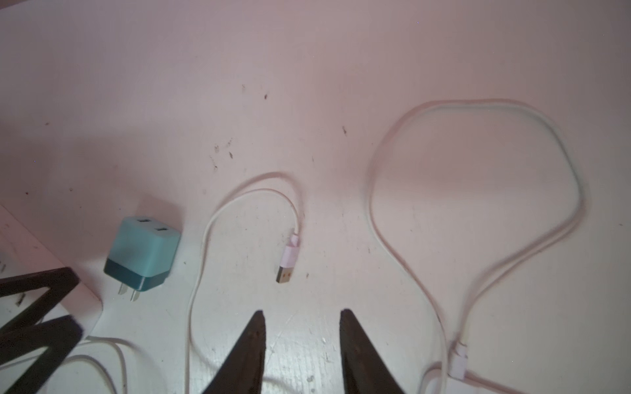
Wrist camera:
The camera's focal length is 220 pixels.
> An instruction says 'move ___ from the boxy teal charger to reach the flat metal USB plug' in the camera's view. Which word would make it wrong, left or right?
left
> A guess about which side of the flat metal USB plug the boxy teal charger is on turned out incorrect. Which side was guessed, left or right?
right
